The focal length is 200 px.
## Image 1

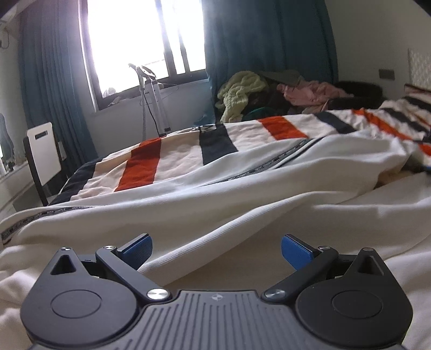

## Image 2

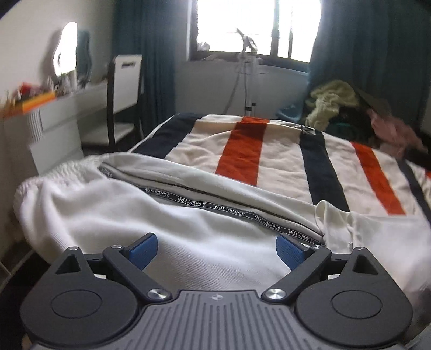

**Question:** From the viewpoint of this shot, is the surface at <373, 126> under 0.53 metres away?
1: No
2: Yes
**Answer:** 1

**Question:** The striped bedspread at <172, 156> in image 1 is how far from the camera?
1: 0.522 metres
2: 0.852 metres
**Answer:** 1

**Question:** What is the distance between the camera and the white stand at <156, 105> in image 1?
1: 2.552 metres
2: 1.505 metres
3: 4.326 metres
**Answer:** 2

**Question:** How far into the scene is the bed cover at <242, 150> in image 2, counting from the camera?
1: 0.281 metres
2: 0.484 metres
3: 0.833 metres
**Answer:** 2

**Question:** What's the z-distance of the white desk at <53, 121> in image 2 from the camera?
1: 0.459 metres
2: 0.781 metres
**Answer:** 2

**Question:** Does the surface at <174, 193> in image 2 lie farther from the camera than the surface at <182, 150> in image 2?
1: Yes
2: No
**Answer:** 2

